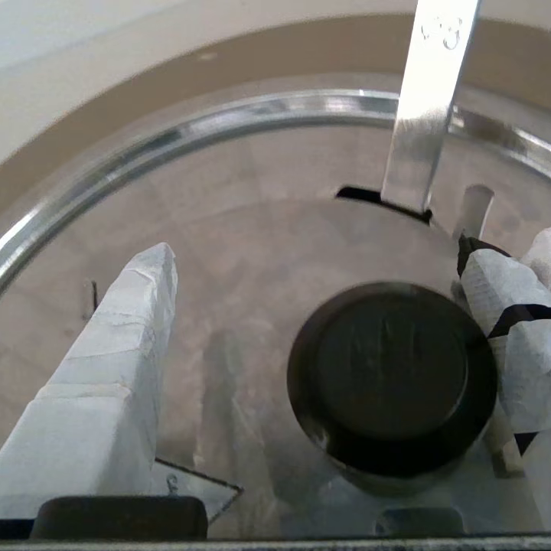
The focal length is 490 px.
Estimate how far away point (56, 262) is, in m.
0.174
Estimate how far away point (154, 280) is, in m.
0.108
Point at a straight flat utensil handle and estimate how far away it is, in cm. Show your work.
Pixel: (431, 100)
Endpoints: (399, 96), (453, 106)
Apparent size = √((453 − 399)² + (106 − 96)²) = 55 px
Actual size ≈ 1.5 cm
Depth = focal length × actual size / apparent size = 490 × 1.5 / 55 = 13.4 cm
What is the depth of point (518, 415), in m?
0.093
